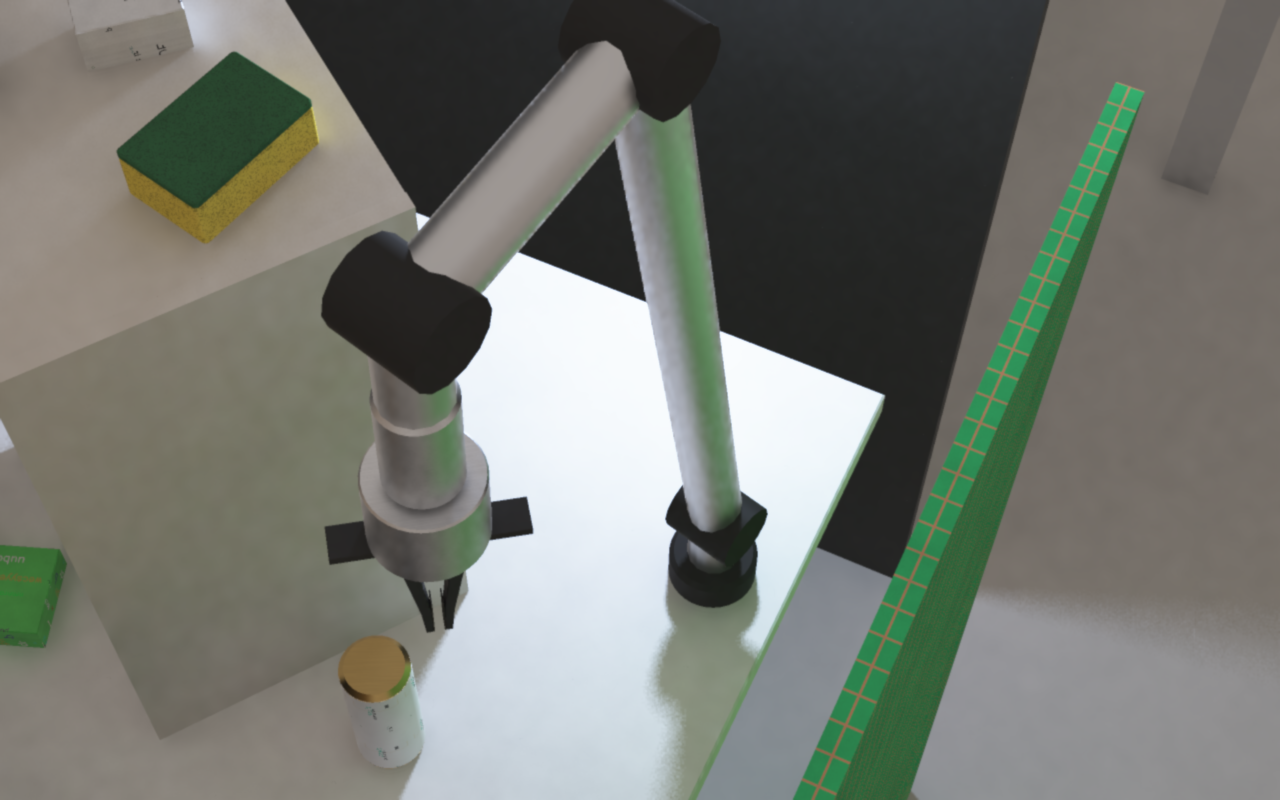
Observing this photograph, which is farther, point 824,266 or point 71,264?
point 824,266

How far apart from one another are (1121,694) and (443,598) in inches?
58.40

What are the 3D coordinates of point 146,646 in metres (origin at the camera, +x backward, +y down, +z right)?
(-1.441, 0.177, -0.355)

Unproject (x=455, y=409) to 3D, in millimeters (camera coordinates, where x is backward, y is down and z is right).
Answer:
(-1006, 5, -93)

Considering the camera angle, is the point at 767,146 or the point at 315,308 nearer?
the point at 315,308

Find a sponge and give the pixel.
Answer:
(219, 146)

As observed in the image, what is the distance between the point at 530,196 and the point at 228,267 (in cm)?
29.6

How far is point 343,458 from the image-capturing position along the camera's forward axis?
4.528ft

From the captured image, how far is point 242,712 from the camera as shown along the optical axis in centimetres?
157.5

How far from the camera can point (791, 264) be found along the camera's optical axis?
2115 mm

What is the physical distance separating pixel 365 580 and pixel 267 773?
0.170 m

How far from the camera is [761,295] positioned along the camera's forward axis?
2.185m

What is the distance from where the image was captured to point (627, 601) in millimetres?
1630

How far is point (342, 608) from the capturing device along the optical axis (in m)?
1.547

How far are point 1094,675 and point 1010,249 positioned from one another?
656mm

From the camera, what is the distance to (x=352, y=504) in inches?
56.45

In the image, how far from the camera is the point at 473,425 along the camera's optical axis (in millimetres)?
1718

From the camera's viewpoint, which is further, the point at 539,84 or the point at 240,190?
the point at 539,84
